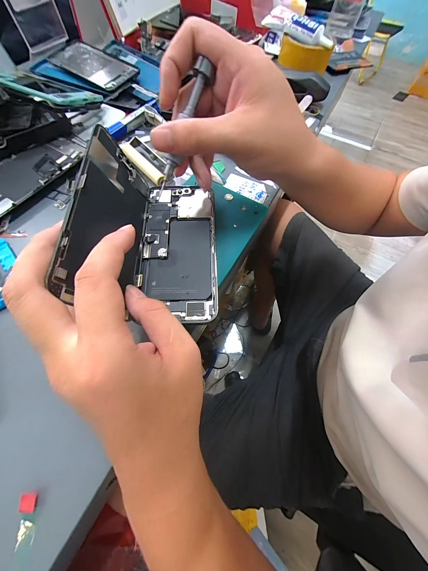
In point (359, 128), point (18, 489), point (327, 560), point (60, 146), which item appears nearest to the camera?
point (18, 489)

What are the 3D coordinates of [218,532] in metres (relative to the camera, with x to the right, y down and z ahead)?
(0.003, 0.151, 0.128)

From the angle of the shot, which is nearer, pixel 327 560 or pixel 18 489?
pixel 18 489

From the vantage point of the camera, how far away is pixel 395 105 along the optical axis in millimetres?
1719

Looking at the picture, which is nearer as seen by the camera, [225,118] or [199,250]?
[225,118]

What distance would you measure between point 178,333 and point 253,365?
80.1 cm

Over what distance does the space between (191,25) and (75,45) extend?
1.360 feet

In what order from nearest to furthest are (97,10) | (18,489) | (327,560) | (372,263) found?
1. (18,489)
2. (327,560)
3. (97,10)
4. (372,263)

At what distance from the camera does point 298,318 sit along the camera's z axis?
465 millimetres

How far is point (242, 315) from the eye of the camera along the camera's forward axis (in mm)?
955

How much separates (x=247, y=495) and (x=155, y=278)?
0.36m

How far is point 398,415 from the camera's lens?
0.18 metres

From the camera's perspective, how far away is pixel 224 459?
0.32 meters

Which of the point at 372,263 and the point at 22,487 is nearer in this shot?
the point at 22,487

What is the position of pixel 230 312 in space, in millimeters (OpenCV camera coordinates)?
(74, 122, 956)

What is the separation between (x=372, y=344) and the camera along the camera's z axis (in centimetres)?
25.9

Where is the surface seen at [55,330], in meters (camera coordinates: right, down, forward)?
(-0.083, 0.023, 0.109)

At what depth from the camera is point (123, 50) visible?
37.6 centimetres

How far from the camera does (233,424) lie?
0.36 m

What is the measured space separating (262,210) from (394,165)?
5.896 feet

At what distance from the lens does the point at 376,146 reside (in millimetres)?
1487

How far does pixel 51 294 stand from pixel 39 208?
0.691 feet

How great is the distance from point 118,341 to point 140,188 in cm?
17.6
